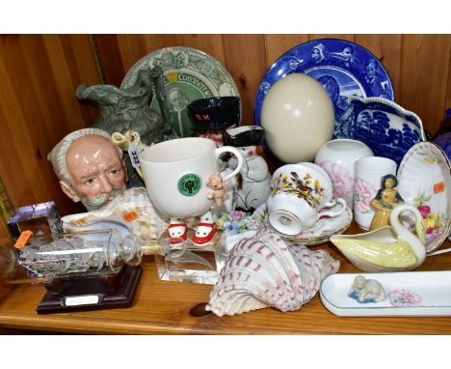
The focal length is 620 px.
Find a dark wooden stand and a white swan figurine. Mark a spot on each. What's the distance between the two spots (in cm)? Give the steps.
Dark wooden stand: pixel (92, 293), depth: about 84.3 cm
White swan figurine: pixel (386, 244), depth: about 83.5 cm
Offset in the image plane: about 40.5 cm
Depth offset = 84.3 - 83.5 = 0.8 cm
Distance = sqrt(offset in the image plane^2 + depth offset^2) = sqrt(40.5^2 + 0.8^2) = 40.5 cm
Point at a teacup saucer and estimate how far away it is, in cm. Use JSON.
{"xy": [316, 230], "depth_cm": 90.5}
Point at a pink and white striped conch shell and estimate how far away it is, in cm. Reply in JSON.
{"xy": [269, 276], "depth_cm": 78.0}
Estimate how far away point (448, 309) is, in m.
0.758
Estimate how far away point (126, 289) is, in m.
0.844
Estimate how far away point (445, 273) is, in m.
0.818
